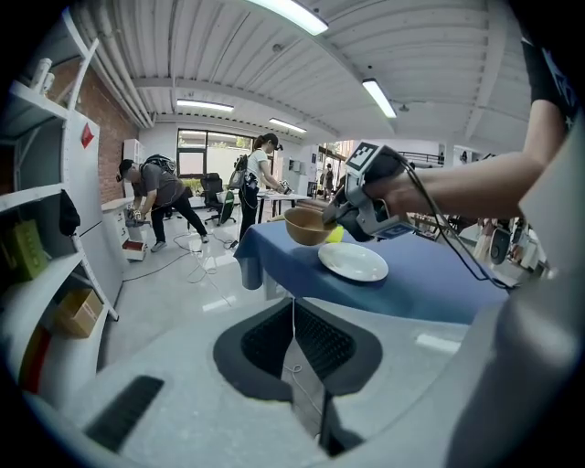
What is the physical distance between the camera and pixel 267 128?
4292 mm

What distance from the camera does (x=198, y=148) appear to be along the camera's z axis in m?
3.474

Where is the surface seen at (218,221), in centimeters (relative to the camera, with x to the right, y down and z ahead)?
(-170.6, -21.6, 291.2)

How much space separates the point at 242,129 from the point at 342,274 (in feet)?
17.578

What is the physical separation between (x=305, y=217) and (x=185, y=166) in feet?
16.442

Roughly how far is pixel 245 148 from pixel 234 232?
3.579m

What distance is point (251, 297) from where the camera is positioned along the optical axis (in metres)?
1.118

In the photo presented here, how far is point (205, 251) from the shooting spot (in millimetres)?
1694

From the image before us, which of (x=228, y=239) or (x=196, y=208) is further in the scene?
(x=196, y=208)

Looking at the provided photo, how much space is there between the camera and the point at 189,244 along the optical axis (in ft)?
5.949

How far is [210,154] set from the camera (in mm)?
3753

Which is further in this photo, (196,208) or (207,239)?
(196,208)

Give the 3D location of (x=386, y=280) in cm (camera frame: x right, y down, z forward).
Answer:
(17.9, 9.4, 22.8)

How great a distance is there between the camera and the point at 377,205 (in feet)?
0.602

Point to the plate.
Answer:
(353,262)

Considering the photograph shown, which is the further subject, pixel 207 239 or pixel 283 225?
pixel 207 239

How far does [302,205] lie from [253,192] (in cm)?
390.3

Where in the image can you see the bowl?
(308, 227)

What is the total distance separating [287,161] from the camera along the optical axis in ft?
16.068
